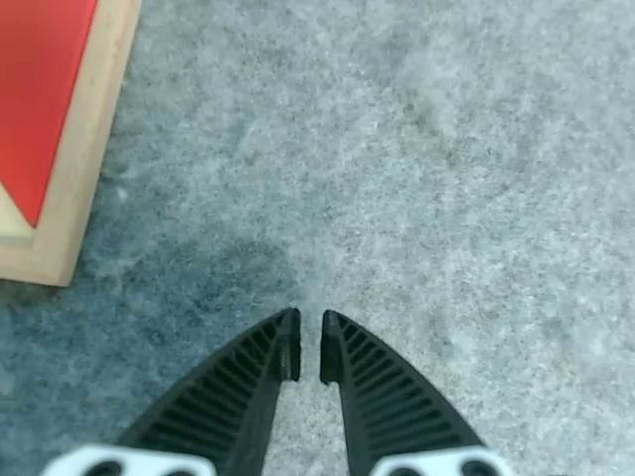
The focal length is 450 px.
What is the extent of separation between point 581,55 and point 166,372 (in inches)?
7.13

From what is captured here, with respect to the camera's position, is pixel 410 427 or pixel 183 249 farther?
pixel 183 249

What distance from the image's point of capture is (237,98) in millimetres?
146

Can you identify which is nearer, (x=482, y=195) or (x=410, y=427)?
(x=410, y=427)

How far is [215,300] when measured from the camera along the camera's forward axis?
5.30 inches

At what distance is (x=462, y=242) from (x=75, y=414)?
12.6 centimetres

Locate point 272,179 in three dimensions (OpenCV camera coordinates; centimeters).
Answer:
(-1.8, -1.9, 14.3)

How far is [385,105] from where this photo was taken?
0.502ft

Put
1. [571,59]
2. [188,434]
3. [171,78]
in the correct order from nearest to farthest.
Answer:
[188,434]
[171,78]
[571,59]

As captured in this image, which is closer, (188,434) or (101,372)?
(188,434)

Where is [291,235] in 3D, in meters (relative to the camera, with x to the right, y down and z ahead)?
(-0.012, -0.001, 0.141)

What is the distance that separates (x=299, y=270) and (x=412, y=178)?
0.05m

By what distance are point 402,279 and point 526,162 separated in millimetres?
62

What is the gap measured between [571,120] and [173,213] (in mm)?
141

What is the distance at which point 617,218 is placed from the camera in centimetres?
15.8

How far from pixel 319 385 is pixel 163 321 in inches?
1.97

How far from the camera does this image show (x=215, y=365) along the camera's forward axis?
0.10 m

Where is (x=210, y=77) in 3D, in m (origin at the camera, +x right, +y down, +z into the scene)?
(-0.039, -0.052, 0.146)

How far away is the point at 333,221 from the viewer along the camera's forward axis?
0.14 metres

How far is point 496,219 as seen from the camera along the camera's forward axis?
15.1cm

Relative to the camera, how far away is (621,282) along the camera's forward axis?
0.506 ft

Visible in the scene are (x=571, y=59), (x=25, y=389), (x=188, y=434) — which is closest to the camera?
(x=188, y=434)

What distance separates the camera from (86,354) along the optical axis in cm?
12.7
